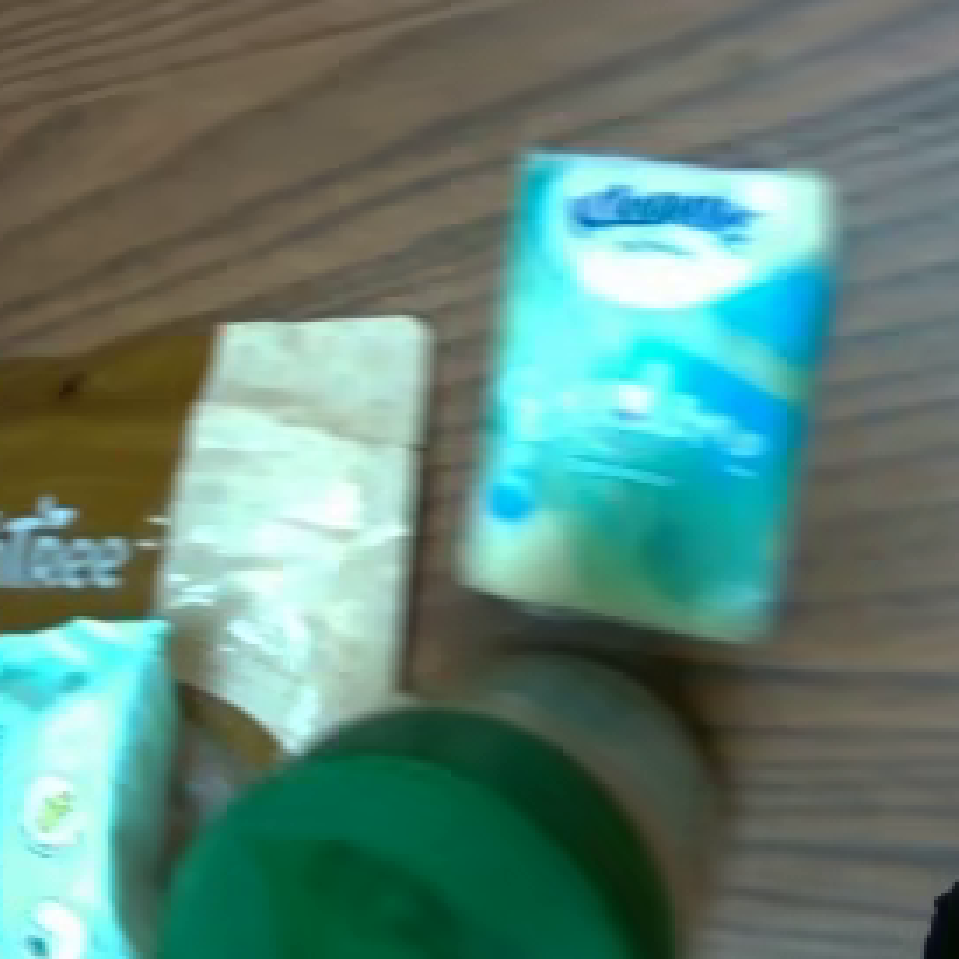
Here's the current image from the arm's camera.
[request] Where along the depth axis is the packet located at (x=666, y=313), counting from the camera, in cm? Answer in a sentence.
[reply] In camera coordinates, the packet located at (x=666, y=313) has a depth of 17.8 centimeters.
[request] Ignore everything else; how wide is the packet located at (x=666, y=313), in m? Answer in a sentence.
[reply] Edge to edge, the packet located at (x=666, y=313) spans 0.049 meters.
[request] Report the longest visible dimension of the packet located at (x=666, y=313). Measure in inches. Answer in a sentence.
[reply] At full length, the packet located at (x=666, y=313) measures close to 2.8 inches.
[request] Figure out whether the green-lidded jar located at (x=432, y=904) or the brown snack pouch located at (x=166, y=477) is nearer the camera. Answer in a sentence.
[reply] Of the green-lidded jar located at (x=432, y=904) and the brown snack pouch located at (x=166, y=477), the one nearer the lens is the green-lidded jar.
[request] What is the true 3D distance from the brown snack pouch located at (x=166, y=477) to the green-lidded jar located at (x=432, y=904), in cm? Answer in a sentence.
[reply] The vector from the brown snack pouch located at (x=166, y=477) to the green-lidded jar located at (x=432, y=904) has a length of 10.8 centimeters.
